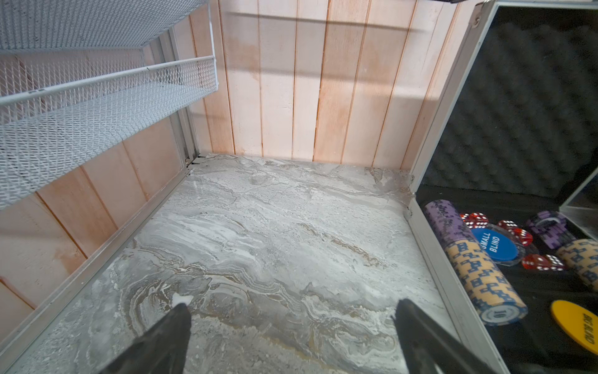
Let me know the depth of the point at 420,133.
43.0 cm
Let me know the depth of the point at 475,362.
6.0 cm
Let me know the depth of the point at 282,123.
43.3 cm
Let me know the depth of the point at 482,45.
21.6 cm
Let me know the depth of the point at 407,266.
25.0 cm
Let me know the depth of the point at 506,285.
18.6 cm
